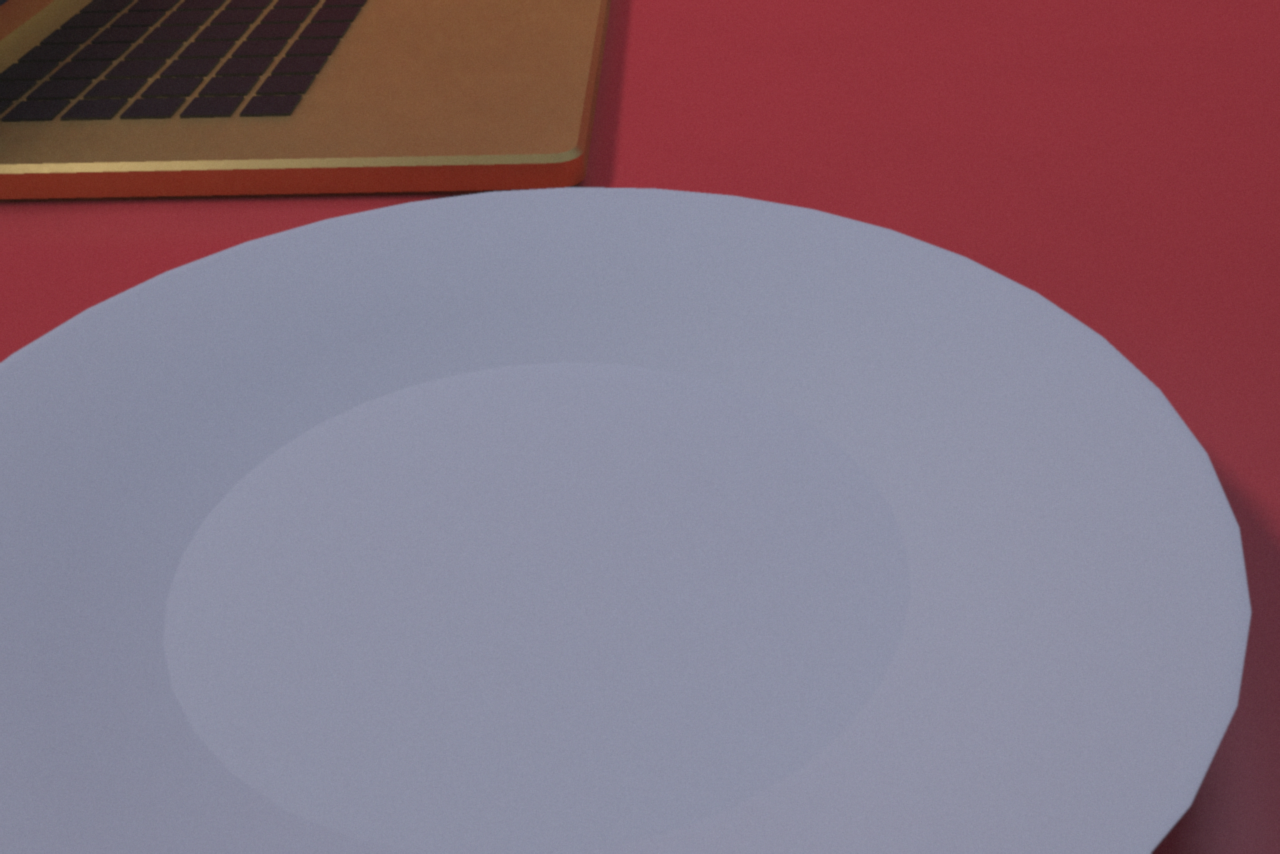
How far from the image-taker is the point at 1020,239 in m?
0.346

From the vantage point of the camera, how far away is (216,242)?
360 millimetres

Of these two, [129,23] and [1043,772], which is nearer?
[1043,772]

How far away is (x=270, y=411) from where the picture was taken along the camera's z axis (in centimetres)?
27.5

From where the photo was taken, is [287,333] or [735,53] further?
[735,53]

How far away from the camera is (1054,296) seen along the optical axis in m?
0.320

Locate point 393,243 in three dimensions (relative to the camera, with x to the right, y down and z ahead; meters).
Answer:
(-0.059, -0.044, 0.310)

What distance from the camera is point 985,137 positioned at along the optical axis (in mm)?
405

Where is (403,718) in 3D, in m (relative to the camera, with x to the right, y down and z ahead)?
(-0.038, 0.046, 0.206)

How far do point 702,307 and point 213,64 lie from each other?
238mm

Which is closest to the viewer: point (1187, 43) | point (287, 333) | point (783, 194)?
point (287, 333)

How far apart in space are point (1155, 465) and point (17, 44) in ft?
1.405

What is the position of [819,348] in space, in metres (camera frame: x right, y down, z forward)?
(0.039, -0.017, 0.284)

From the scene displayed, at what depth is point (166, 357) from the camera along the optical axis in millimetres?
276

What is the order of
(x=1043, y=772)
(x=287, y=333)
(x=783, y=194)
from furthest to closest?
(x=783, y=194)
(x=287, y=333)
(x=1043, y=772)

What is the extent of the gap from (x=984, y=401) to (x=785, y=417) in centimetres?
4.1

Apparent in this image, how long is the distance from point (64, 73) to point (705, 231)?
260 millimetres

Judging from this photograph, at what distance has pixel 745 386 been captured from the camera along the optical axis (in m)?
0.282

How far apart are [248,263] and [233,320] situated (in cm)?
1.7

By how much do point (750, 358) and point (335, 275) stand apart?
99 millimetres

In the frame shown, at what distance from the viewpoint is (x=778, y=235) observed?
1.001 feet

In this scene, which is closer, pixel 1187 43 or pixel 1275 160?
pixel 1275 160

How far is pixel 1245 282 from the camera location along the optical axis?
323mm
